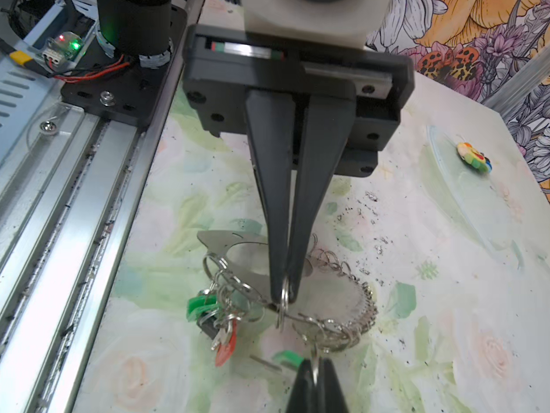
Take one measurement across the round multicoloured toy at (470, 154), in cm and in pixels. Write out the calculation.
Physical size ≈ 7.2 cm
Edges: (457, 144), (490, 171)
Size in the image = √((490 − 457)² + (171 − 144)²) = 43 px
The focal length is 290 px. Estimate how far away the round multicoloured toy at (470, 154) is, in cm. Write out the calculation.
Depth = focal length × physical size / size in the image = 290 × 7.2 / 43 = 48.6 cm
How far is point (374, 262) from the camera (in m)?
0.32
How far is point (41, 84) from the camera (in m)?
0.26
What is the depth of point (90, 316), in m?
0.20
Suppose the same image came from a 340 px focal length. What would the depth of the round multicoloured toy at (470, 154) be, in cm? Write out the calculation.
Depth = focal length × physical size / size in the image = 340 × 7.2 / 43 = 56.9 cm
